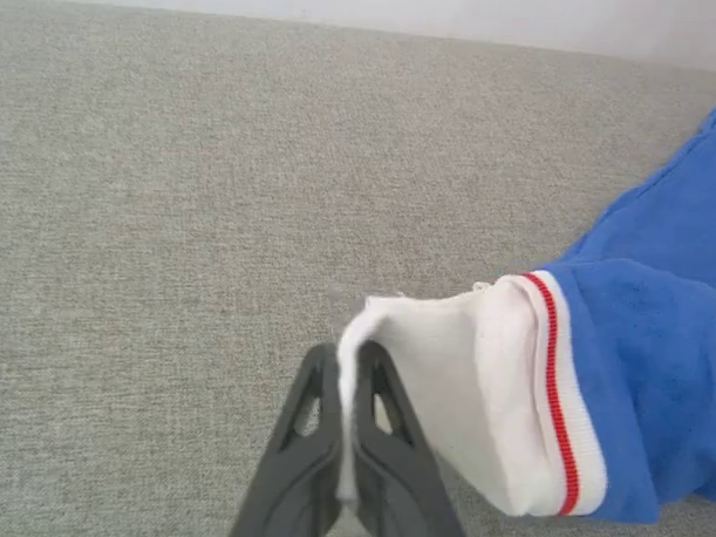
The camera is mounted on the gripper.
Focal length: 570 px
Prompt: is the spot at pixel x=5, y=425 more distant from the lens than the spot at pixel x=417, y=26
(A) No
(B) Yes
Response: A

Prompt: Hey, which is nearer the camera, the spot at pixel x=149, y=527 or the spot at pixel x=122, y=289?
(A) the spot at pixel x=122, y=289
(B) the spot at pixel x=149, y=527
Response: B

Prompt: For this image, is the camera closer to the spot at pixel x=241, y=437 or not, when compared with the spot at pixel x=302, y=168?
(A) No
(B) Yes
Response: B

Prompt: How much distance lies between the spot at pixel x=122, y=289 and the spot at pixel x=5, y=425, point to point?
(A) 3.2 centimetres
(B) 11.0 centimetres
(C) 6.0 centimetres
Response: C

Prompt: Give an estimate of the distance between the spot at pixel x=417, y=26 and the spot at pixel x=149, y=527.
(A) 90.0 centimetres
(B) 51.0 centimetres
Response: B

